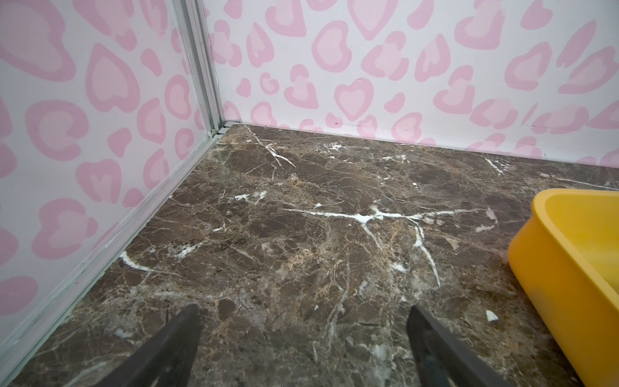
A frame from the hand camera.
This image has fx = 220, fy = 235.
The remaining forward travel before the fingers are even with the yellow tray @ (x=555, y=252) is 7 centimetres.
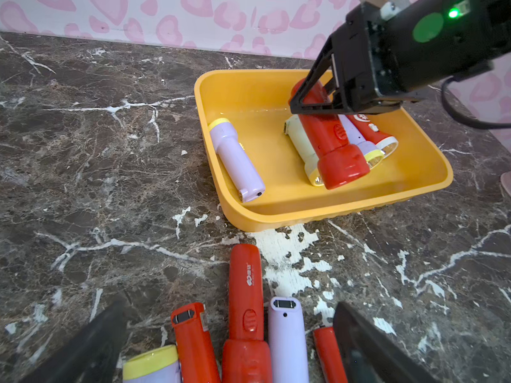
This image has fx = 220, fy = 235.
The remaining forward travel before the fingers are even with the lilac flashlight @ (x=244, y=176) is 21 centimetres.
